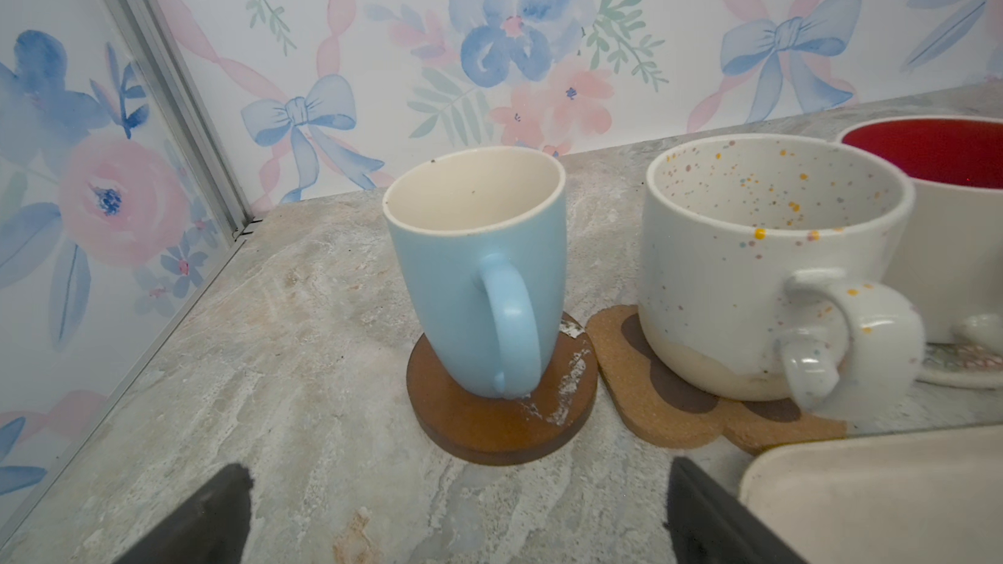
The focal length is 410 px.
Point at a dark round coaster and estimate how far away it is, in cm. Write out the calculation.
Position in the image: (483, 424)
Opposite edges: (411, 402), (595, 396)
Size in pixels = √((595 − 411)² + (402 − 396)²) = 184 px
Actual size ≈ 9.7 cm
Distance from the camera = focal length × actual size ÷ size in pixels = 410 × 9.7 ÷ 184 = 21.6 cm
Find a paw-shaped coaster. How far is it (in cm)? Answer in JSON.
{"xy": [660, 400], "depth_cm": 20.5}
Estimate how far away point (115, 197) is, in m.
0.399
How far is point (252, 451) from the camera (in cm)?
23.3
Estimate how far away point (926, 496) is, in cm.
15.6
